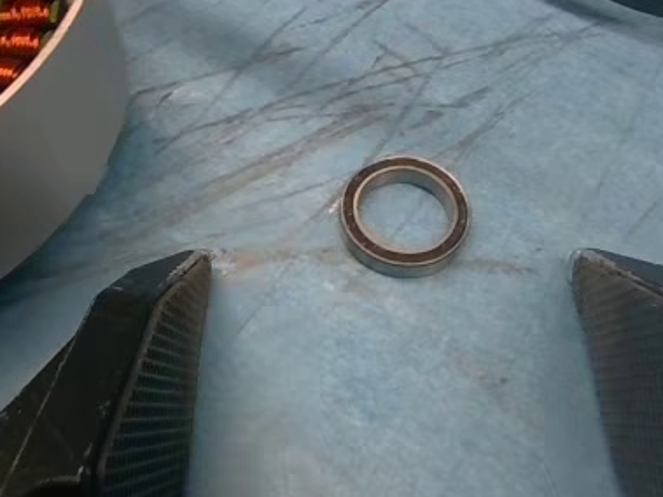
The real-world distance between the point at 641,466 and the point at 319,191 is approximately 6.3 centimetres.
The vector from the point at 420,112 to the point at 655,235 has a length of 4.6 centimetres.
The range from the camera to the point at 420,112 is 12.9 centimetres.
